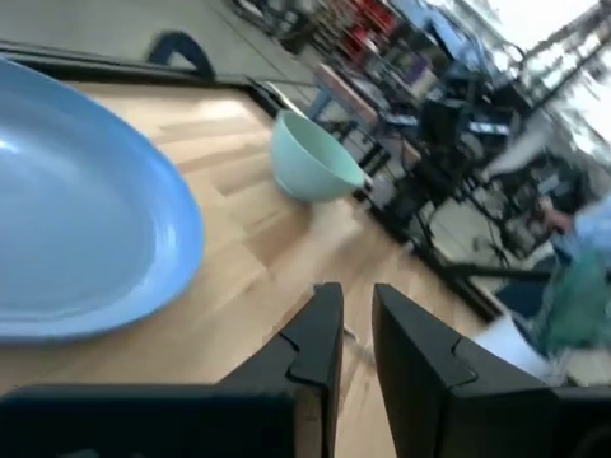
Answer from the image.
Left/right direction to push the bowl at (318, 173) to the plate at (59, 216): left.
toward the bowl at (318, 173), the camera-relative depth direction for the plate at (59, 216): farther
